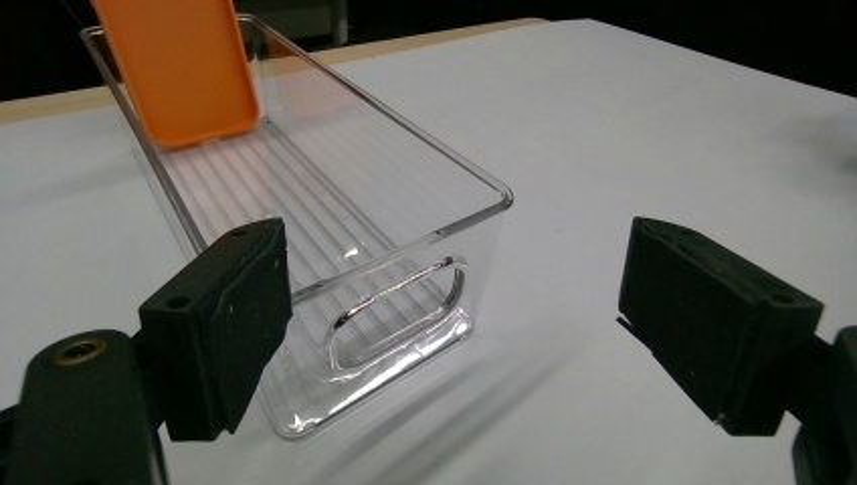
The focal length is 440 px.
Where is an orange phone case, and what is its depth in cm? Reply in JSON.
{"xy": [174, 37], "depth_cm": 27.1}
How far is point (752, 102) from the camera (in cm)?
45.1
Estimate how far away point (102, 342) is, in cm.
6.5
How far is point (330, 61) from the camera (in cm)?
49.7
